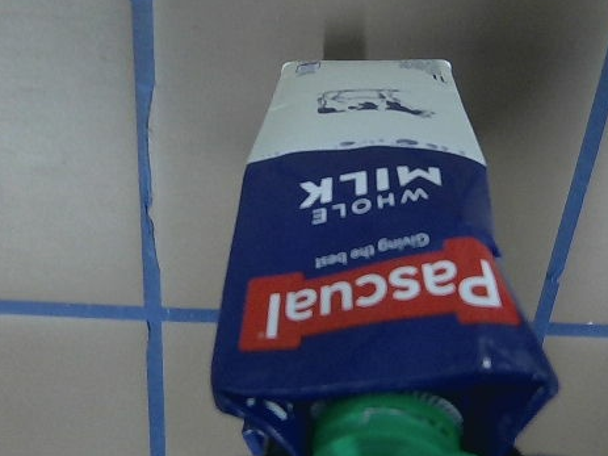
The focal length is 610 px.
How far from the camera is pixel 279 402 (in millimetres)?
136

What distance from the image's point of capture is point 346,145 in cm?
20.0

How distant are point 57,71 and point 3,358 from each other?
18.6 cm

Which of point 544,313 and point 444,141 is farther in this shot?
point 544,313

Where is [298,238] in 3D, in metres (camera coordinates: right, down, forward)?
(-0.001, 0.003, 0.169)

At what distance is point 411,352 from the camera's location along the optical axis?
0.433 feet

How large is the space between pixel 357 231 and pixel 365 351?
0.040 metres

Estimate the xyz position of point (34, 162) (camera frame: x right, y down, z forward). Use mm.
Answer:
(-141, -35, 325)

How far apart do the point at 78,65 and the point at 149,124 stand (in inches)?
1.71

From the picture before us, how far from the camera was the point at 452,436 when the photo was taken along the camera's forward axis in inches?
5.20

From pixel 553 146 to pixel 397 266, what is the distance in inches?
8.28

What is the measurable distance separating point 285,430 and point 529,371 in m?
0.053

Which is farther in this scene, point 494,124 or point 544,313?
point 544,313

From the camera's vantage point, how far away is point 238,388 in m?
0.136

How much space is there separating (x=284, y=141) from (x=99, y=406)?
27.0cm

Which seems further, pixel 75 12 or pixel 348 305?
pixel 75 12

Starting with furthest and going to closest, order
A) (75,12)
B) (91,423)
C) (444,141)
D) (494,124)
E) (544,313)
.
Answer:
(91,423), (544,313), (494,124), (75,12), (444,141)

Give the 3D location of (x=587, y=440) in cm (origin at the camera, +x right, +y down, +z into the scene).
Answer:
(19.8, 14.9, 42.1)

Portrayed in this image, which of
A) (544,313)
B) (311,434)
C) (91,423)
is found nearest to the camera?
(311,434)

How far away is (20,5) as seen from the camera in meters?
0.289

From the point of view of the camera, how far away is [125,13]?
0.291 metres

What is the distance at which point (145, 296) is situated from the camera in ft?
1.193

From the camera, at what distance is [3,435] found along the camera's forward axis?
411 mm
